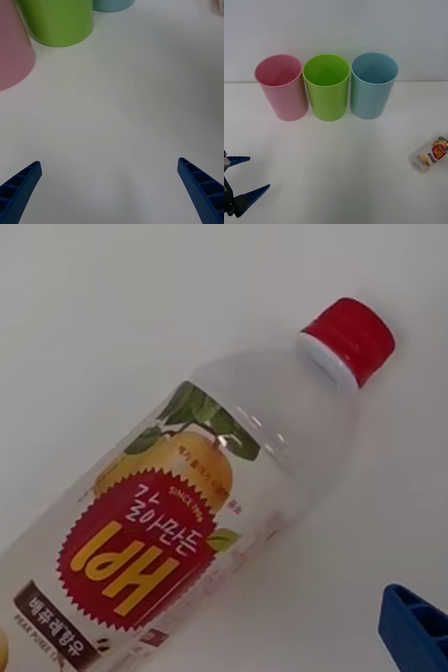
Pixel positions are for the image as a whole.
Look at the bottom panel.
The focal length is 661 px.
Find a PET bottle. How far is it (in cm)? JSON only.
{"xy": [159, 530], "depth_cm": 22.6}
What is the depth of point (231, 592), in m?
0.270
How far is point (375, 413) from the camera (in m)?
0.276
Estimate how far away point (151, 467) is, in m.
0.231
